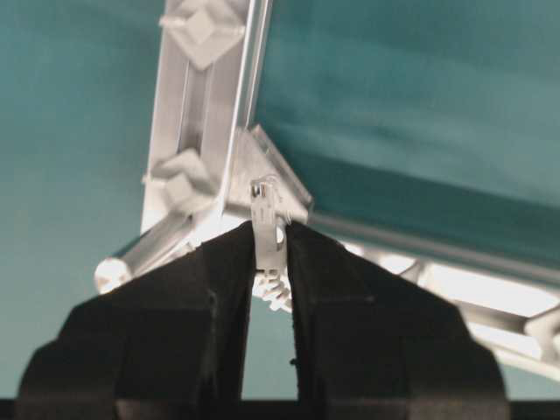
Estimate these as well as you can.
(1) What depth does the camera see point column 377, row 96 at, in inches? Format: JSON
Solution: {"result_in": 7.9}
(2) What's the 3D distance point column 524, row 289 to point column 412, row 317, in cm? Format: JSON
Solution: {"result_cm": 11.2}
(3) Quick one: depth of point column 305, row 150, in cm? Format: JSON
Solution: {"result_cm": 21.3}
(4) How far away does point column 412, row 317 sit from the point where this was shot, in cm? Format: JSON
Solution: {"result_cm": 8.5}
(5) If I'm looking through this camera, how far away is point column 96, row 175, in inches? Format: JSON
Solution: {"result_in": 9.4}
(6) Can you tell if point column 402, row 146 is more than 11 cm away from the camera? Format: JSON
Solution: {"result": true}
